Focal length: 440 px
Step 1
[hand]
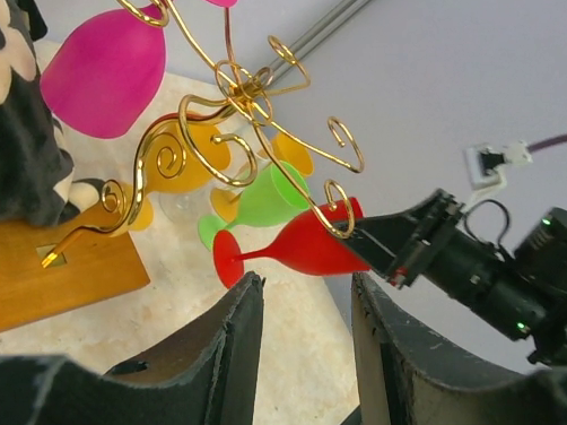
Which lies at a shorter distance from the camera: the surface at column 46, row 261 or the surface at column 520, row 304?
surface at column 520, row 304
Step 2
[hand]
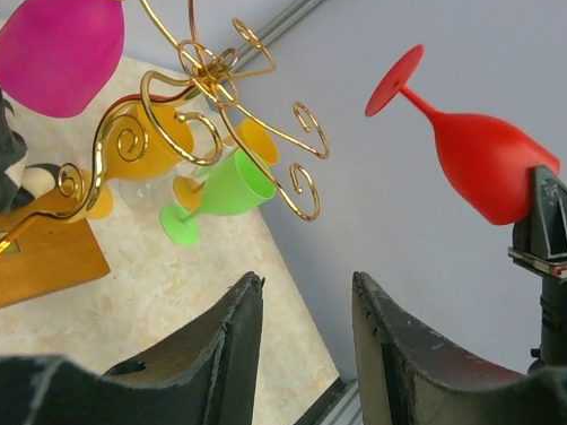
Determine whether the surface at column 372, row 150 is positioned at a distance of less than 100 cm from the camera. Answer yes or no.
yes
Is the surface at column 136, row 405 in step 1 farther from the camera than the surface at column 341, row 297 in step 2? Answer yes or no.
no
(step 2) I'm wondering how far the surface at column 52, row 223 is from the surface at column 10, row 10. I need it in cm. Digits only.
34.3
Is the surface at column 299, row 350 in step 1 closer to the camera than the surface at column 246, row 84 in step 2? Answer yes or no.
yes
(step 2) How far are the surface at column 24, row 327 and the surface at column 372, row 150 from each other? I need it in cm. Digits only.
64.2
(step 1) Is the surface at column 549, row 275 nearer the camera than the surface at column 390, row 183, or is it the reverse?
surface at column 549, row 275
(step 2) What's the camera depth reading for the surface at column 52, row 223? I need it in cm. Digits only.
51.2
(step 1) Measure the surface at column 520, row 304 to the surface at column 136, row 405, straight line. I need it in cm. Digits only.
39.5
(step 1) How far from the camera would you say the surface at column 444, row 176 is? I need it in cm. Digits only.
80.7
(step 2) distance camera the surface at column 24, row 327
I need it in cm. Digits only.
45.2
